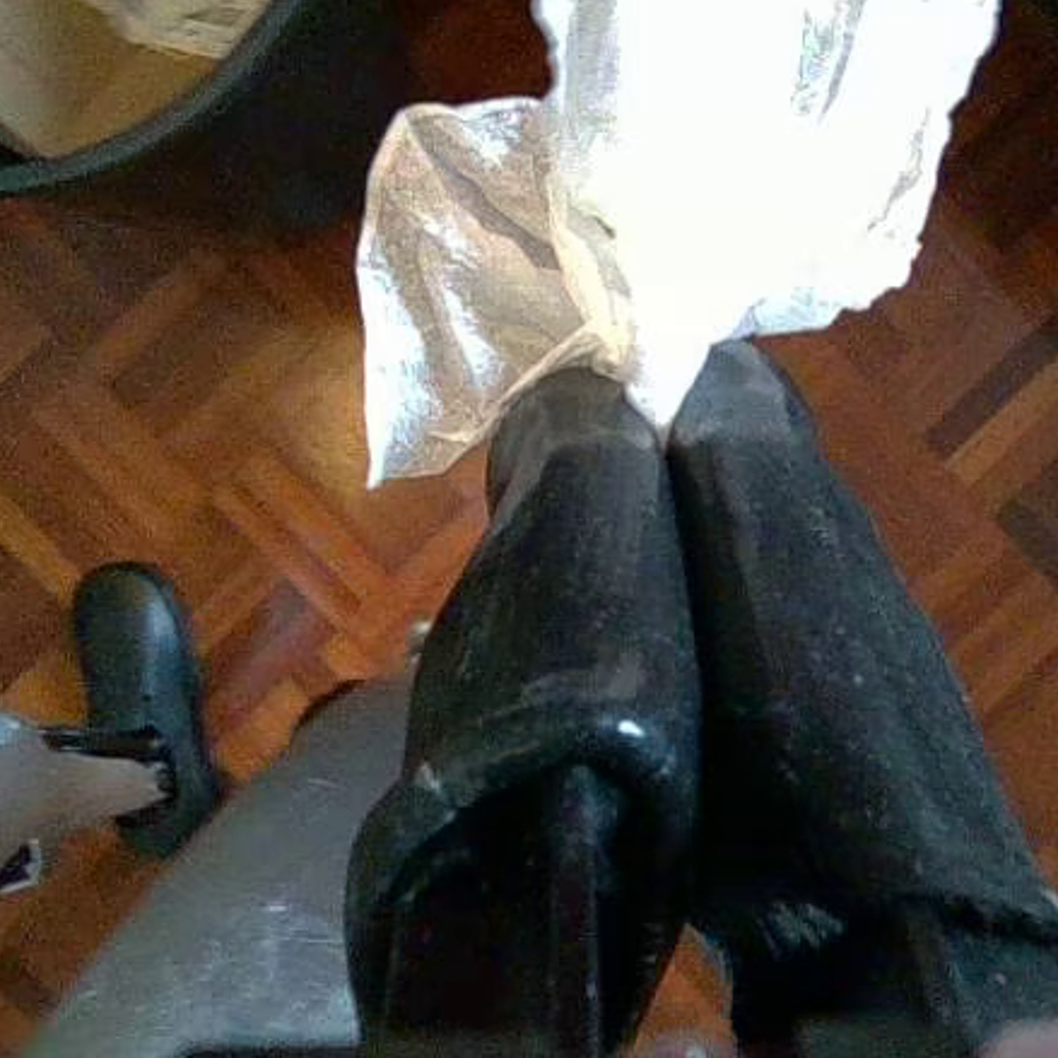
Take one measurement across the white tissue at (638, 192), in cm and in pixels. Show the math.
Real size ≈ 6.5 cm
Edges: (369, 192), (931, 192)
Apparent size = 931 − 369 = 562 px
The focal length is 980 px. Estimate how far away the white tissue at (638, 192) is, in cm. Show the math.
Depth = focal length × real size / apparent size = 980 × 6.5 / 562 = 11.3 cm
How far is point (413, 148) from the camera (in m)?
0.114
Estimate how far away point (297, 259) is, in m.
0.680
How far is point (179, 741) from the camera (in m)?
0.667
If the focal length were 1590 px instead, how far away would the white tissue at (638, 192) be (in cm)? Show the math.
Depth = focal length × real size / apparent size = 1590 × 6.5 / 562 = 18.4 cm
